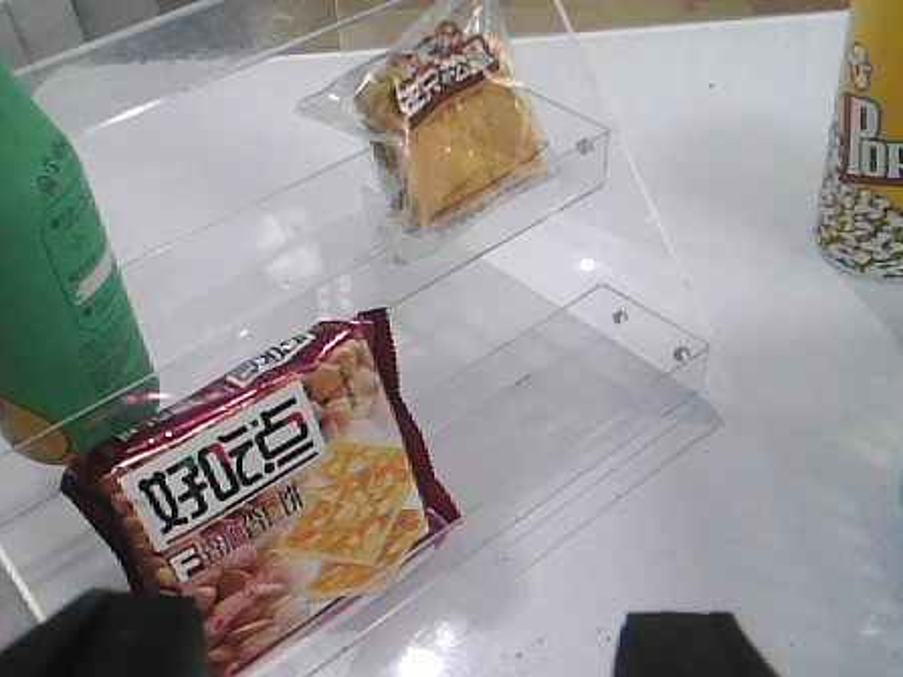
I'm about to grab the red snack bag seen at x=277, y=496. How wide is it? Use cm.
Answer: 13.5
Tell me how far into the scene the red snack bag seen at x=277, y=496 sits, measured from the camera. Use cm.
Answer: 39.6
